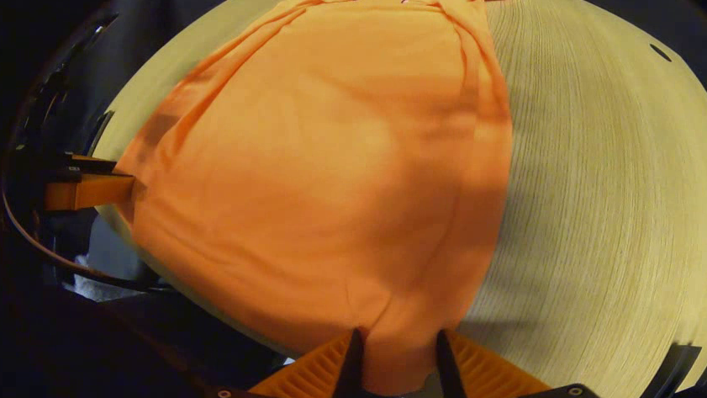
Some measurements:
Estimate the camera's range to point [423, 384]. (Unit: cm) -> 11 cm
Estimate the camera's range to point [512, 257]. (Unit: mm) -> 122 mm
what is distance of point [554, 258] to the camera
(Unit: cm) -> 12 cm
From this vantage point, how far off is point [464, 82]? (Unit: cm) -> 16 cm
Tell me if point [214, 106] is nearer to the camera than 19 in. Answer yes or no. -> yes
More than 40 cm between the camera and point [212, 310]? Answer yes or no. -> no
